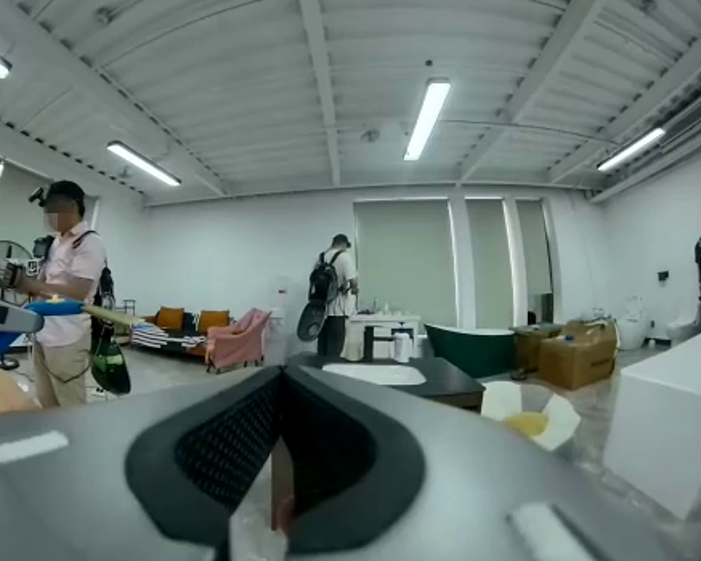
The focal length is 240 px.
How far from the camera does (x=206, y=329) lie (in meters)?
3.221

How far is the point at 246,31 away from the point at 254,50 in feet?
0.573

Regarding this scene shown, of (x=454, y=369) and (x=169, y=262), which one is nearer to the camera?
(x=454, y=369)

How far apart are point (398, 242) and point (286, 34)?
3012mm

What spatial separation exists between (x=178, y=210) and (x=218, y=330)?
2.547 m

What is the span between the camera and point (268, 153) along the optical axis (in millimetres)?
2631

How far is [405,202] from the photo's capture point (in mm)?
3750

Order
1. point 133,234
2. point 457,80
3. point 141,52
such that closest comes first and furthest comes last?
point 141,52 < point 457,80 < point 133,234

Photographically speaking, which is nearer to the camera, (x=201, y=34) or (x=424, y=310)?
(x=201, y=34)

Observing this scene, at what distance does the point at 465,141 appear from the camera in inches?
107.76

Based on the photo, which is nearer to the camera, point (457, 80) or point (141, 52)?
point (141, 52)

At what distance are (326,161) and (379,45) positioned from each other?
1.778m

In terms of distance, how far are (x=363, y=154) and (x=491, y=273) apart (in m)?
2.628

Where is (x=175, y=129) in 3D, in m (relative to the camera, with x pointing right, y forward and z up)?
(-1.781, 1.805, 1.611)

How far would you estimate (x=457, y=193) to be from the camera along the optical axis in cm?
367.9

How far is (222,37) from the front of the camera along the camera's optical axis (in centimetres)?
99.8

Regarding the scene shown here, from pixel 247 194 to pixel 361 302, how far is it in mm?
2418

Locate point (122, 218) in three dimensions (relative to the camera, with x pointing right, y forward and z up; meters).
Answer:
(-3.890, 2.908, 0.996)

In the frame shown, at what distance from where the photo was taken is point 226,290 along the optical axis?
3.442 m

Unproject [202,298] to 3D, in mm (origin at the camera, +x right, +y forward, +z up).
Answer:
(-2327, 3411, -355)

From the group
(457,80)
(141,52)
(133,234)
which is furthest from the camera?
(133,234)

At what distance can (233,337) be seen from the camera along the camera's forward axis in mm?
2325

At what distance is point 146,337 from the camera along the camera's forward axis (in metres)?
2.697
